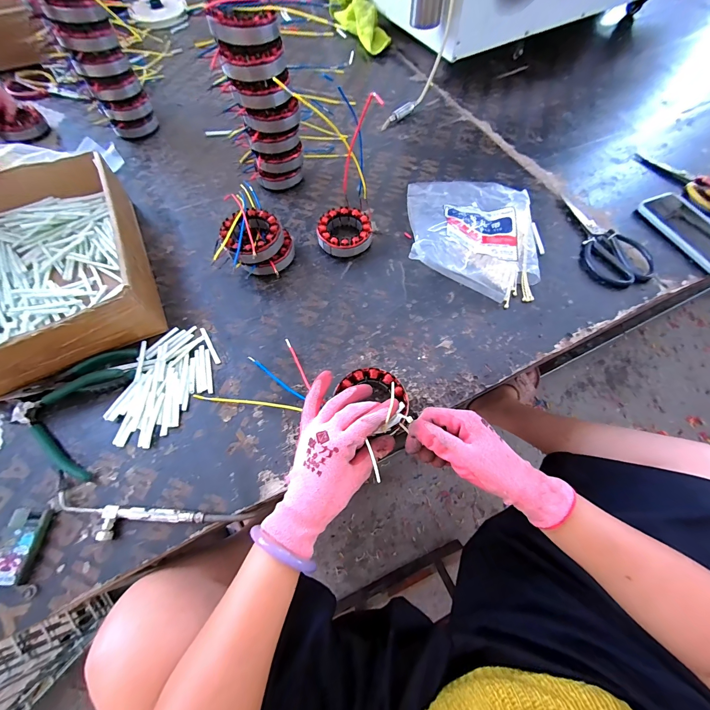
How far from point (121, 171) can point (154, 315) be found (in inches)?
14.76

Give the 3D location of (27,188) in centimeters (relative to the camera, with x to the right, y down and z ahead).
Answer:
(-53.5, -27.2, 50.5)

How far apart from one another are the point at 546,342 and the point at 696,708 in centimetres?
38.5

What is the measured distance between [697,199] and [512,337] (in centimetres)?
46.0

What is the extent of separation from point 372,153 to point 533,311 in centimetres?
43.2

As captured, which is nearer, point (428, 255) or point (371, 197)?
point (428, 255)

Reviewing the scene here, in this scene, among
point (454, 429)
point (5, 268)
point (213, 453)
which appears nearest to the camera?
point (454, 429)

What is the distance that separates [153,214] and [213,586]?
566 mm

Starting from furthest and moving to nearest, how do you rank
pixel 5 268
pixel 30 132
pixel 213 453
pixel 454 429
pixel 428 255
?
1. pixel 30 132
2. pixel 5 268
3. pixel 428 255
4. pixel 213 453
5. pixel 454 429

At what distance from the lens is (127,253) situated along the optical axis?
39.0 cm

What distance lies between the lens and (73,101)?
0.687 m

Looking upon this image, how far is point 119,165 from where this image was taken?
0.585m

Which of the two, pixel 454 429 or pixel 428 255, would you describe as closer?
pixel 454 429

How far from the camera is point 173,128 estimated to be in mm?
666

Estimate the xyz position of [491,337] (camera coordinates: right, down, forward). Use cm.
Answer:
(18.9, -2.4, 42.9)

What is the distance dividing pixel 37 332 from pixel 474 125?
2.640 ft

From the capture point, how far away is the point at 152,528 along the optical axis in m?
0.329

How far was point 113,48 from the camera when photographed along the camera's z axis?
1.731ft

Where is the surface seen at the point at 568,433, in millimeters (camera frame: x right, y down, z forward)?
(372, 137, 540)

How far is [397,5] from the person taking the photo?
28.69 inches

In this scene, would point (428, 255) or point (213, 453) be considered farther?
point (428, 255)

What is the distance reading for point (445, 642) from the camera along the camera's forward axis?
1.103 feet

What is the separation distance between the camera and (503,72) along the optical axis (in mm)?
753
